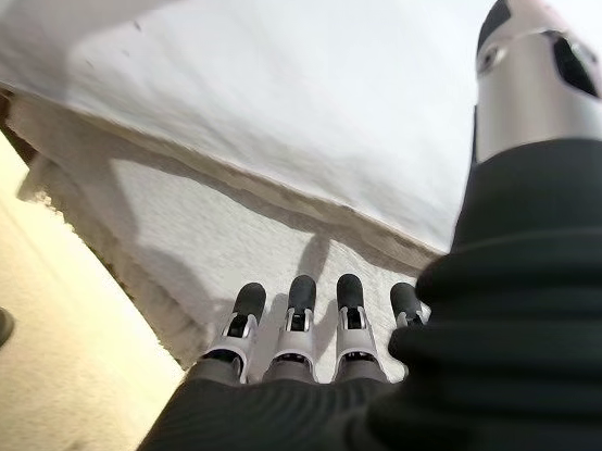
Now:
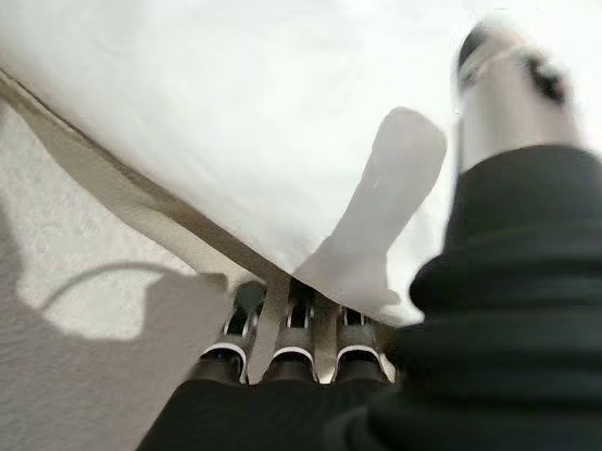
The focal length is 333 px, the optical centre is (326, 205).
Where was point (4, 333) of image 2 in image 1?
[264, 288]
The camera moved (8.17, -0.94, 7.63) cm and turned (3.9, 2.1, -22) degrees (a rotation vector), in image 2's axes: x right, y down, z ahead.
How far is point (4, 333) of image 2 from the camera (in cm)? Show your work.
In image 1: (264, 288)
Lens distortion: small
Corrected for the turn = (264, 288) rotated by (-3.9, -2.1, 22) degrees = (219, 280)
Disparity in x = 219 - 4 = 215 px
Pixels from centre = 219 - 326 = -107 px
Depth = (focal length * move right - pixels from centre * move ahead) / disparity = (333 * 8.17 - (-107) * 7.63) / 215 = (2720.61 - (-816.41)) / 215 = 3537.02 / 215 = 16.5 cm
